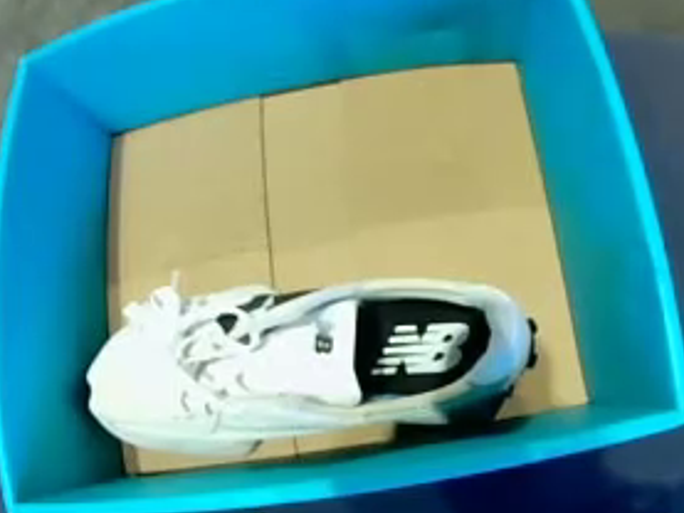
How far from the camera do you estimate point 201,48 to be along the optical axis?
1.148 ft

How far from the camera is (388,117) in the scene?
0.40 meters

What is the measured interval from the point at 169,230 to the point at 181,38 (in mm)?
149

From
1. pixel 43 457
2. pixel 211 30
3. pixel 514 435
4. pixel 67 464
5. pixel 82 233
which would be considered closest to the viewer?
pixel 514 435

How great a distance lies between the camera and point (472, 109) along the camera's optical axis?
394 millimetres

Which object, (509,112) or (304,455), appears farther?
(509,112)

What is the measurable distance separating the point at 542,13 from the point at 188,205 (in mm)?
296

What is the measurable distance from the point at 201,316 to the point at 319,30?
21.2 cm

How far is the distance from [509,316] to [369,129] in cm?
22.0

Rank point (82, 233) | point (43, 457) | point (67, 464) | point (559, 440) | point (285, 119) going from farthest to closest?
1. point (285, 119)
2. point (82, 233)
3. point (67, 464)
4. point (43, 457)
5. point (559, 440)

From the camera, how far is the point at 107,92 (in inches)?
14.66

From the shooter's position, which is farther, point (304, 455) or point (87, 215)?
point (87, 215)

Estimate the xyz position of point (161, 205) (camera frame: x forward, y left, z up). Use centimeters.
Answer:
(40.9, 14.9, 4.4)

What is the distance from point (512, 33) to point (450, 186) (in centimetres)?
13.3

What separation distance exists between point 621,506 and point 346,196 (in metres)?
0.31

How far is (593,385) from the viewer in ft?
1.03

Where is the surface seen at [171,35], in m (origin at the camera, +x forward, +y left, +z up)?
(0.330, 0.125, 0.155)

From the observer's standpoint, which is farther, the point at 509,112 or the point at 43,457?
the point at 509,112

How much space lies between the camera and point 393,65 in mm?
403

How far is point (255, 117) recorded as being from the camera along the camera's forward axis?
0.42 m

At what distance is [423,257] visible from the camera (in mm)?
371

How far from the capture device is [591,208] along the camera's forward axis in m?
0.29

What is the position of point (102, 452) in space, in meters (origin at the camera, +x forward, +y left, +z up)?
(0.342, 0.187, -0.135)
